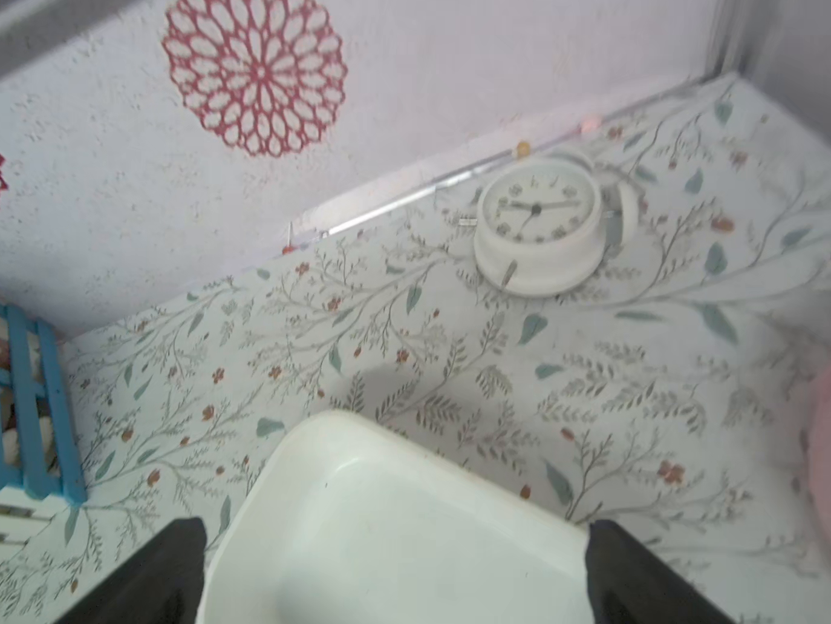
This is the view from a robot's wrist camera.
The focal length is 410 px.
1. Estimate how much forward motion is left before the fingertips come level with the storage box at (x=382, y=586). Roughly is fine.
~0.12 meters.
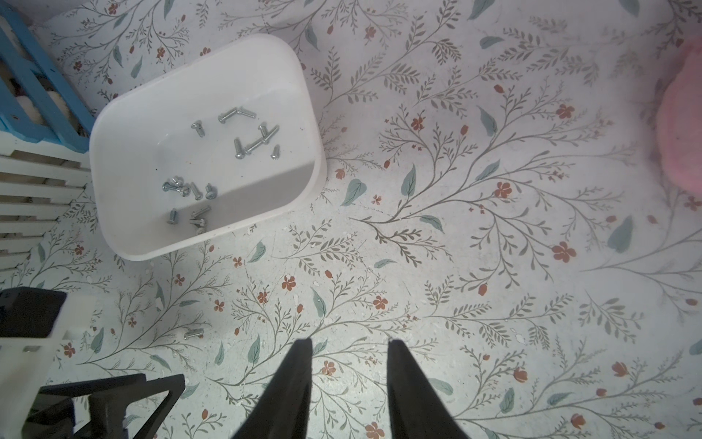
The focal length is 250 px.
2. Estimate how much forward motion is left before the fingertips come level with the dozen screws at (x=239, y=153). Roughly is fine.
~0.23 meters.
